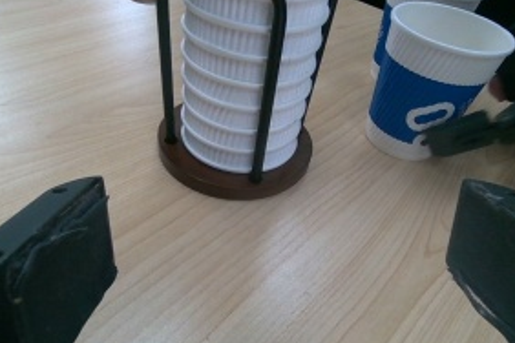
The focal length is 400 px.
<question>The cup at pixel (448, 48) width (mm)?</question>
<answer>I'd say 67 mm.</answer>
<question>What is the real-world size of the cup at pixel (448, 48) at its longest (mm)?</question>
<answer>110 mm or so.</answer>
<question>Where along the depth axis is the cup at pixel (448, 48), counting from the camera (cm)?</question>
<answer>Maybe 24.2 cm.</answer>
